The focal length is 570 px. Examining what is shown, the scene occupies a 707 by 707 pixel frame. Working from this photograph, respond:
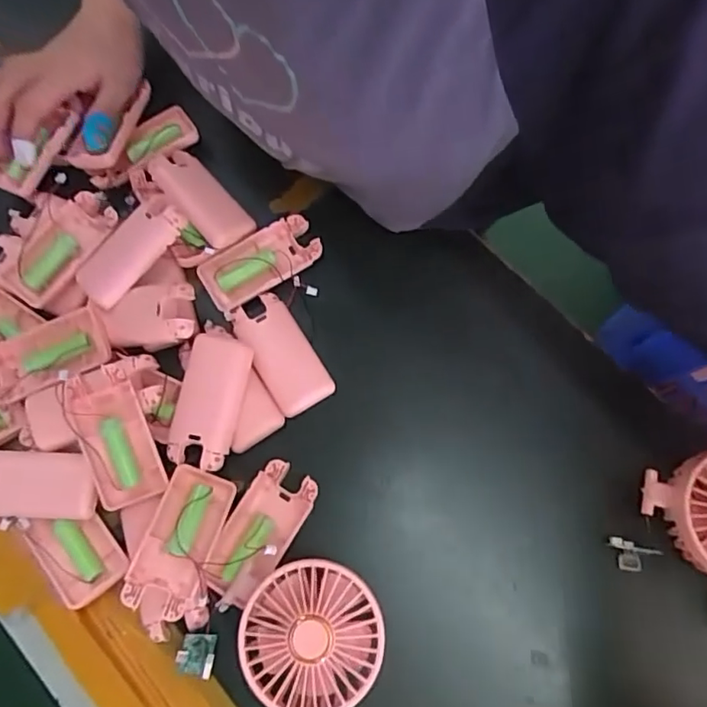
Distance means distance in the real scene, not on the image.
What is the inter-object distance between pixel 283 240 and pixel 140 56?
18.8cm

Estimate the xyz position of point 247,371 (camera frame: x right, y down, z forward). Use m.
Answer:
(-0.077, 0.013, 0.416)

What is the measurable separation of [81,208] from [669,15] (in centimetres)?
40.7

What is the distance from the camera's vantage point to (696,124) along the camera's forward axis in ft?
0.648

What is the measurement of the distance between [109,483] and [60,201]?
0.222 metres

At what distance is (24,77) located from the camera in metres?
0.444

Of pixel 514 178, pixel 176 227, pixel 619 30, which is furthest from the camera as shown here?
pixel 176 227

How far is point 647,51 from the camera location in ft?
0.644

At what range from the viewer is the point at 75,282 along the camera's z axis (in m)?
0.433

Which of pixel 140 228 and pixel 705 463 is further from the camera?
pixel 140 228

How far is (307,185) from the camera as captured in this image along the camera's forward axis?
1.539 feet

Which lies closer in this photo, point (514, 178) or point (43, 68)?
point (514, 178)

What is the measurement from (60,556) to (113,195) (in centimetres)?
27.3

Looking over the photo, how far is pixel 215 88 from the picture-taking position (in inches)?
15.11

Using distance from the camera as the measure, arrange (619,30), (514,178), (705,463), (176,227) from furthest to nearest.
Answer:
(176,227), (705,463), (514,178), (619,30)

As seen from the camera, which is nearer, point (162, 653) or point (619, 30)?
point (619, 30)

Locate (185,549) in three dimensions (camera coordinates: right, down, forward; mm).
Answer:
(-112, 130, 378)

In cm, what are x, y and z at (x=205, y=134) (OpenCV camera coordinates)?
(-12.4, -18.3, 47.8)

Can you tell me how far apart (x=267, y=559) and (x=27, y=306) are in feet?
0.866

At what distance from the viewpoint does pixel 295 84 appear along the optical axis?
296 mm

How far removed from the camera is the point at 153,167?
451mm

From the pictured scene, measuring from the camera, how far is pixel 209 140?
1.573 feet

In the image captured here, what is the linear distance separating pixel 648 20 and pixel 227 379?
31.6 centimetres
